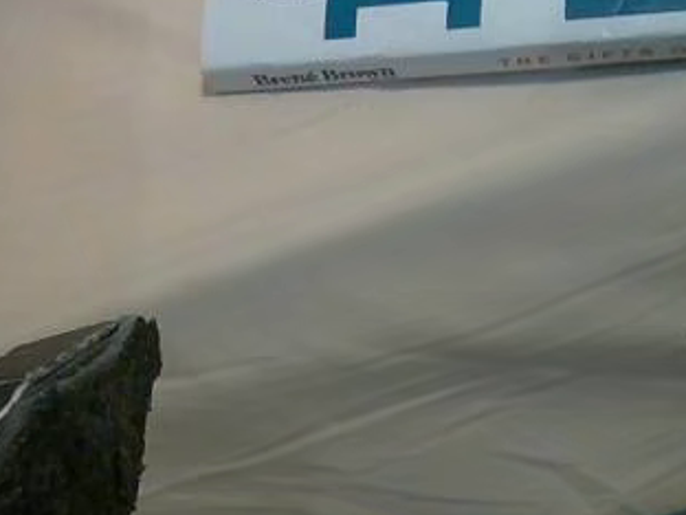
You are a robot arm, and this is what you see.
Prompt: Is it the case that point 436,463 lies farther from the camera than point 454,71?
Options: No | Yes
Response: Yes

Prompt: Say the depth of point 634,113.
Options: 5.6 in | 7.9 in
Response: 7.9 in

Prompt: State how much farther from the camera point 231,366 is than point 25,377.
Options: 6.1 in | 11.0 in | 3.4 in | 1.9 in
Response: 6.1 in

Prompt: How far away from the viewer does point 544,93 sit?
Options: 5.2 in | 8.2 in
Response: 8.2 in

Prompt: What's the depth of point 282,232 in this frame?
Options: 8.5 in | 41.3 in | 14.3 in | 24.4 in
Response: 8.5 in

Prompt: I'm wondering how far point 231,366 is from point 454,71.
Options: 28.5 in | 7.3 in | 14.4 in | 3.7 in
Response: 3.7 in

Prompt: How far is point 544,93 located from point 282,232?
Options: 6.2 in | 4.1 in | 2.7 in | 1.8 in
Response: 2.7 in

